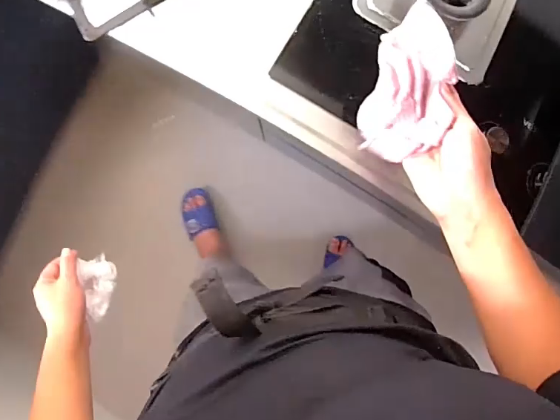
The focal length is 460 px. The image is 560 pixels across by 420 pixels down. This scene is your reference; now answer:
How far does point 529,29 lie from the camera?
63.7 cm

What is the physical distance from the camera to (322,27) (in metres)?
0.591

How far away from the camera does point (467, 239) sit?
40.9 cm

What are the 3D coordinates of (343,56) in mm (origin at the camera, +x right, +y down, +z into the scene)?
(89, -209, 596)

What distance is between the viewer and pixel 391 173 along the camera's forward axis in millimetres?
607

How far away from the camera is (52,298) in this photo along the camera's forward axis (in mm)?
518

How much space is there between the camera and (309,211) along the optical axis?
1.360m

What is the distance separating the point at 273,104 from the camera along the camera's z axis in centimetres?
60.5

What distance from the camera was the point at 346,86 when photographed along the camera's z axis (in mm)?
601

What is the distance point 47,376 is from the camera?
1.451ft

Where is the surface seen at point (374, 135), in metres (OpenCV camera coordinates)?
(0.103, -0.080, 0.481)

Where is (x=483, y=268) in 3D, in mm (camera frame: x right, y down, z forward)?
(193, 55, 399)
